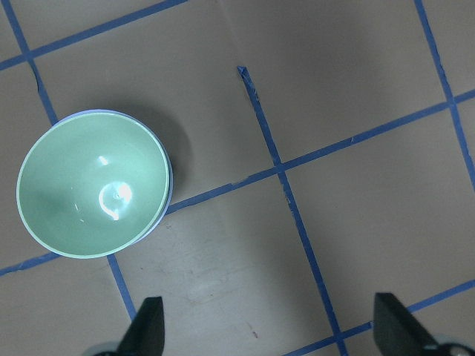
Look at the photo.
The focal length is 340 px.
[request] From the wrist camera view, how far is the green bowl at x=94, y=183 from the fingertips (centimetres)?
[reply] Close to 32.4cm.
